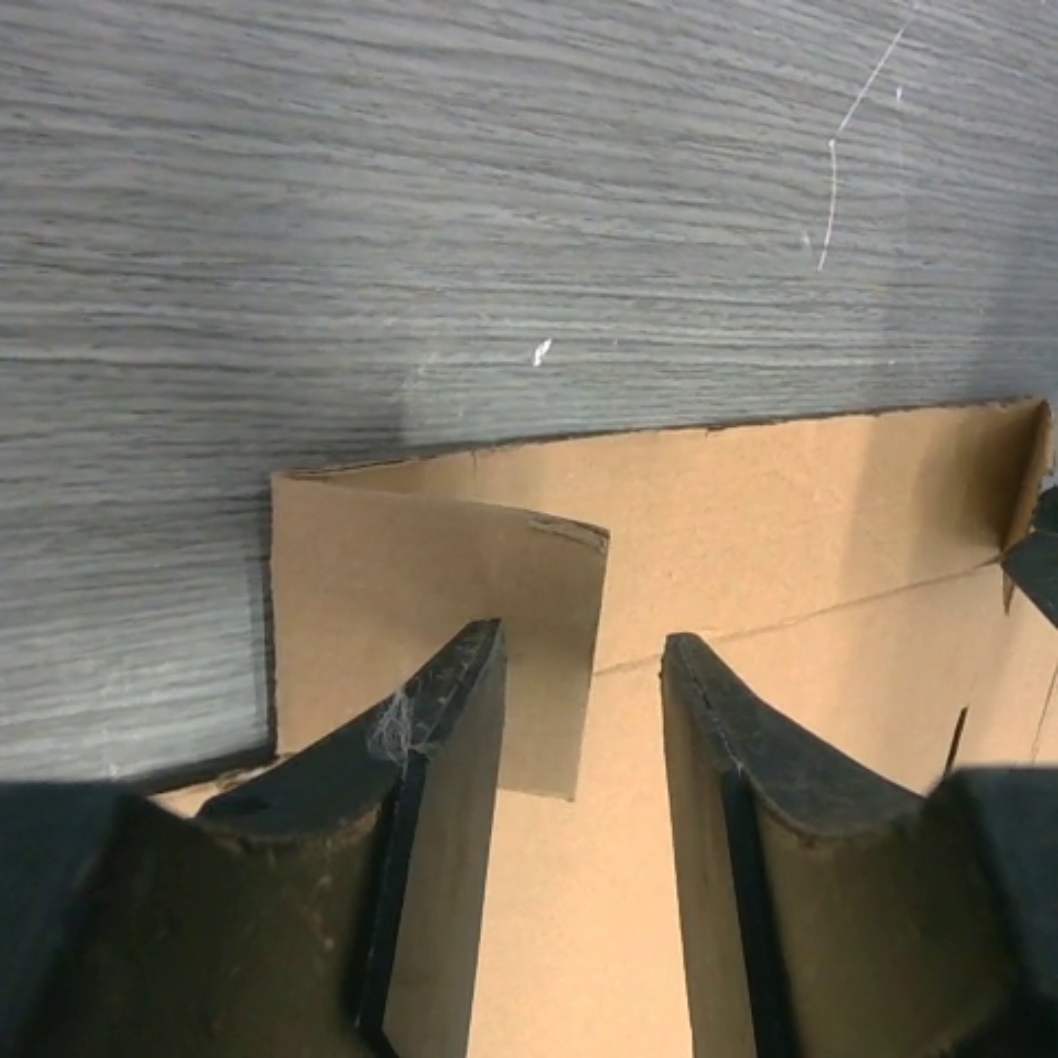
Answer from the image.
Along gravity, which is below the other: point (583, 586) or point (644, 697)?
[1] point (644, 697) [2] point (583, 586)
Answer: 1
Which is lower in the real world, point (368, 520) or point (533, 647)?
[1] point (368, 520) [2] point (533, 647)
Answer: 1
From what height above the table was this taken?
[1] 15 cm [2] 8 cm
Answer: 1
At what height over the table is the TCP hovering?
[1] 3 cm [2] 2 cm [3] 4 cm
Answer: 3
